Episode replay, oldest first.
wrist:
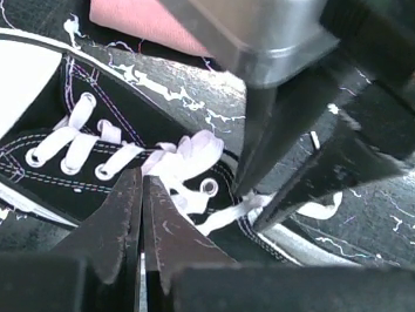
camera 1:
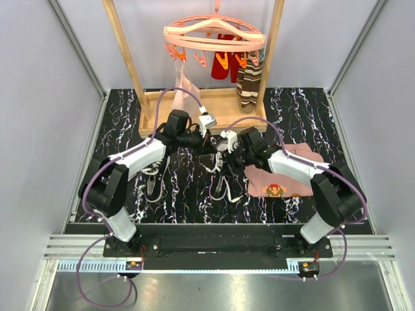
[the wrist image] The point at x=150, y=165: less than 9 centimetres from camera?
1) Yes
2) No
2)
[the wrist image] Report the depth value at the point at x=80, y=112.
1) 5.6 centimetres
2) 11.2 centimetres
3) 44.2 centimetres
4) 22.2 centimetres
4)
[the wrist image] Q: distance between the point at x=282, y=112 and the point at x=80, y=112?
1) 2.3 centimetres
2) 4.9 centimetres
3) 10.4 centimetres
3)
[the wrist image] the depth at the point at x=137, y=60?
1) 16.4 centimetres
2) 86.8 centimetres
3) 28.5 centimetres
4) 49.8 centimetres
3)
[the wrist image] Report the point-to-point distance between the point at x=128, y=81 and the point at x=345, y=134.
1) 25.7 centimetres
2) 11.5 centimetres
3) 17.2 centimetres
3)
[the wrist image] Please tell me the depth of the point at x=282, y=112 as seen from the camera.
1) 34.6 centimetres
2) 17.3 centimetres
2)
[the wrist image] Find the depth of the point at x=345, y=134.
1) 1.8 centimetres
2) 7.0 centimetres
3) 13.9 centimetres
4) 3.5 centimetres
3)
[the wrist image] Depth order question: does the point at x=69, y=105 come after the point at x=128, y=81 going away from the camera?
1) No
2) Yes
1)
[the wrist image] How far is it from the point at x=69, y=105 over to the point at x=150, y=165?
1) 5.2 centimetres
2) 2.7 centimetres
1)
